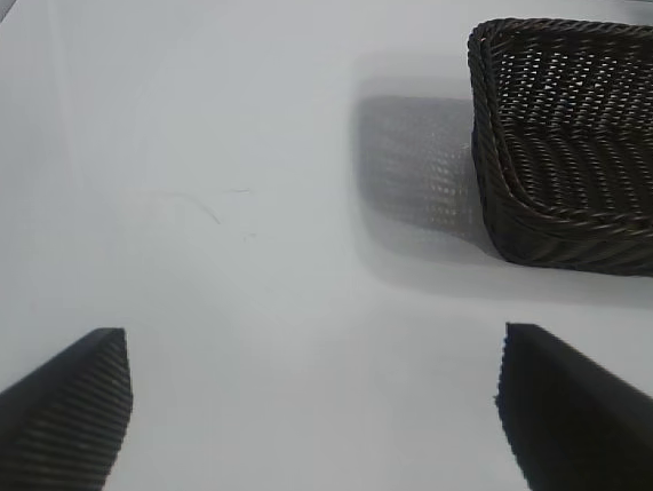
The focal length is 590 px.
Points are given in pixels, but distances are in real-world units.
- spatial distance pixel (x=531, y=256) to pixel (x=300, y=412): 0.192 m
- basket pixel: (x=588, y=173)
